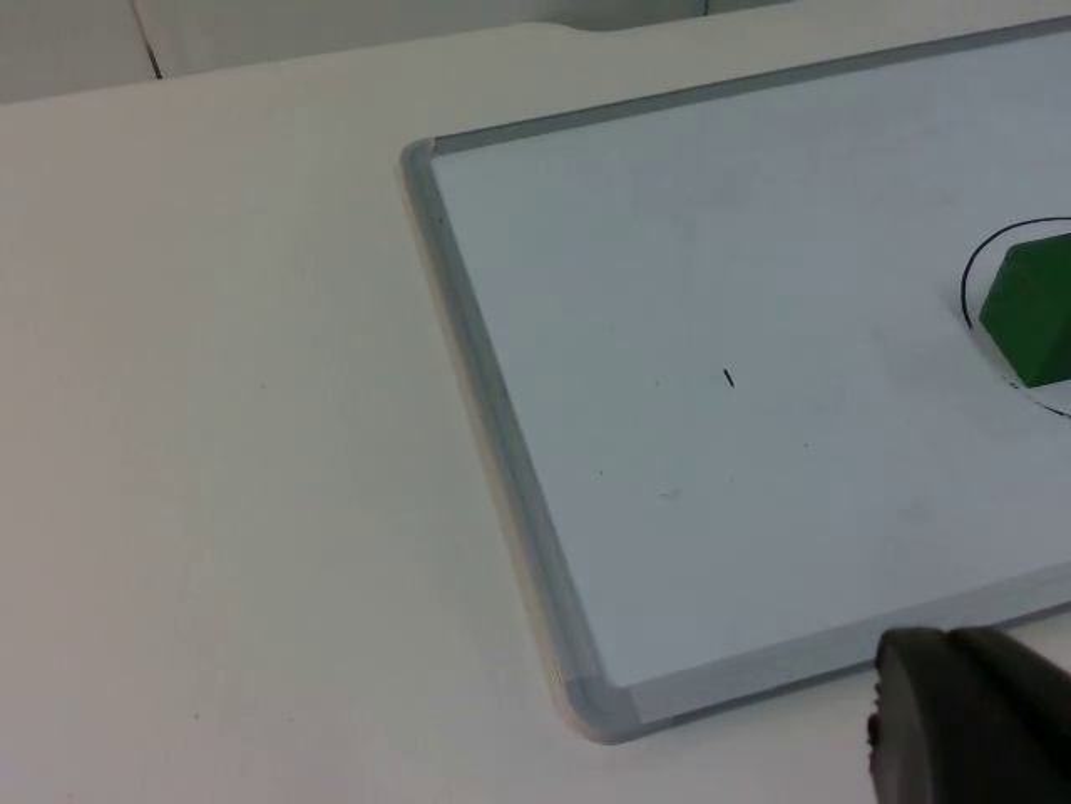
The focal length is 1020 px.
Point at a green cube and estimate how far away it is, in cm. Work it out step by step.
Position in the image: (1028, 302)
Edge pixels: (1025, 243), (1025, 384)
Size in pixels = 384 - 243 = 141 px
Physical size ~ 6.7 cm
Distance = focal length * physical size / size in pixels = 1020 * 6.7 / 141 = 48.5 cm
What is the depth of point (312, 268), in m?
0.567
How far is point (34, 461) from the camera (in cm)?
48.4
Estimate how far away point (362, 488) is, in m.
0.470
